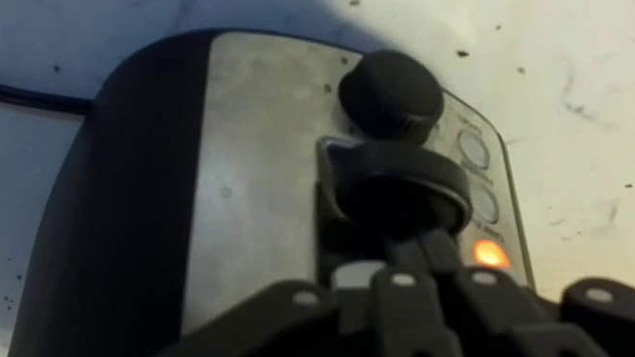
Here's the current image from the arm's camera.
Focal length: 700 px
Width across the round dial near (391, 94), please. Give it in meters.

0.027 meters

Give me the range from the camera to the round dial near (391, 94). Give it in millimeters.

186 millimeters

